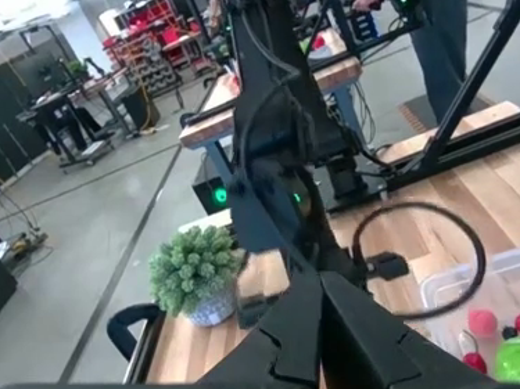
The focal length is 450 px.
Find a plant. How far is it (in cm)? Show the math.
Location: (196, 262)
Edges: (173, 238), (212, 296)
Span in pixels = √((212 − 173)² + (296 − 238)²) = 70 px
True span ≈ 9.8 cm
Distance from the camera = focal length × true span ÷ span in pixels = 450 × 9.8 ÷ 70 = 63.0 cm
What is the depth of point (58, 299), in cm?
266.4
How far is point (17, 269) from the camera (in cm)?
336.1
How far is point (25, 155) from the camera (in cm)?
466.0
